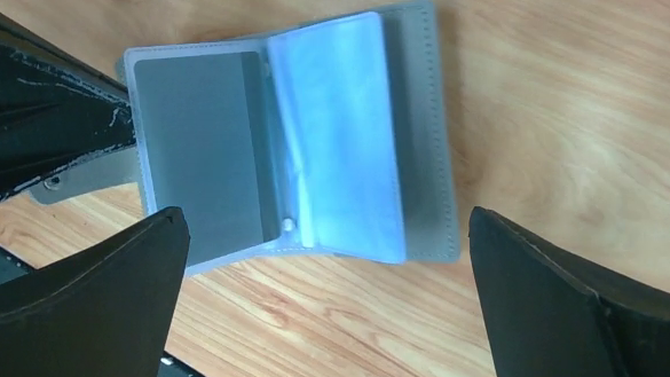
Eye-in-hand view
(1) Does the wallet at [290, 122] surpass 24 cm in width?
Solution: no
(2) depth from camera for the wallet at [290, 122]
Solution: It's about 210 mm away.
